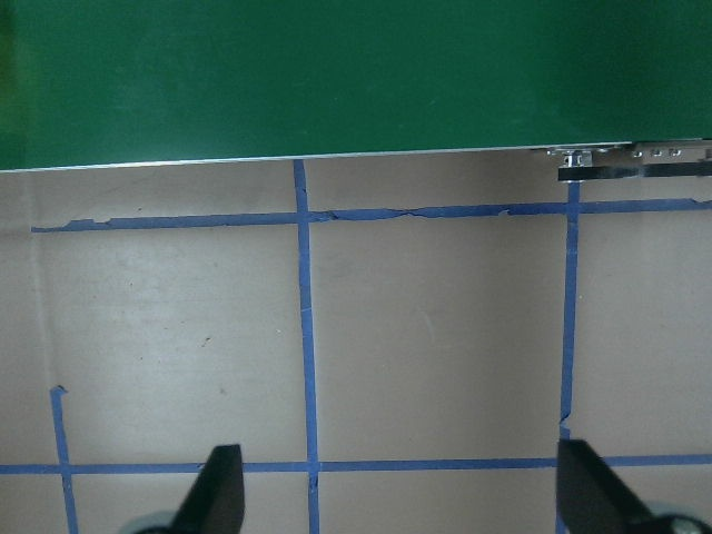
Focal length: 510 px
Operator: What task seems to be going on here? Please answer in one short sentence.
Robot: The gripper seems to be hovering over a surface marked into a grid with tape, but no clear task is visible.
Operator: Which of point (x=454, y=510) or point (x=382, y=137) is the shorter distance from the camera? Answer in a sentence.
Robot: That would be point (x=382, y=137).
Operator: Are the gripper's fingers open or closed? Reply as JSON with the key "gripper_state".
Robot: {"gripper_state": "open"}
Operator: distance between the taped tabletop @ (x=422, y=333) and point (x=537, y=55)? Answer in a sentence.
Robot: The distance is about 24.7 centimeters.
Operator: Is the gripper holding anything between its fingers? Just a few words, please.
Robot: No, nothing is held.
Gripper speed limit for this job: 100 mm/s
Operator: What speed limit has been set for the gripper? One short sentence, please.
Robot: The gripper's speed limit is set to 100 mm/s.
Operator: What distance is the taped tabletop @ (x=422, y=333) from the camera at? Answer in a sentence.
Robot: The camera is 47.2 centimeters from the taped tabletop @ (x=422, y=333).
